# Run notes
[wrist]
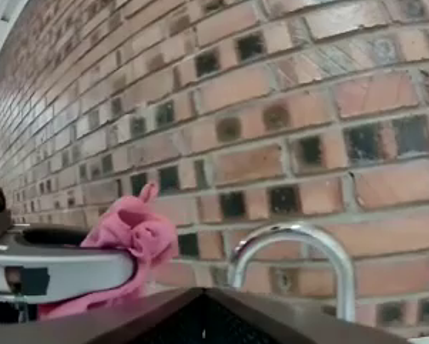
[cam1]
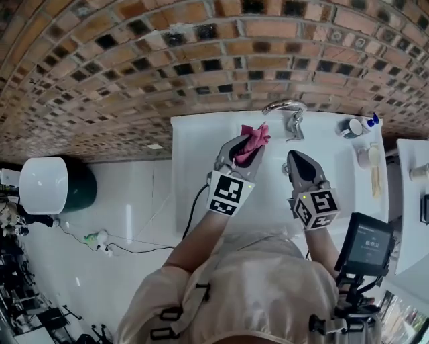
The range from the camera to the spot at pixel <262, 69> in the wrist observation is 30.5 cm.
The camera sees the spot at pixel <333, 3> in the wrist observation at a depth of 25.3 cm.
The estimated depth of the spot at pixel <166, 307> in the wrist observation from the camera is 7.9 cm.
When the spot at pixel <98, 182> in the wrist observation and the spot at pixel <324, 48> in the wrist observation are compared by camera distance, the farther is the spot at pixel <98, 182> in the wrist observation.
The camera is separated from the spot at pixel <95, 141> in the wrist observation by 48.4 cm.
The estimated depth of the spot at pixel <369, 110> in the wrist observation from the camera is 24.4 cm.
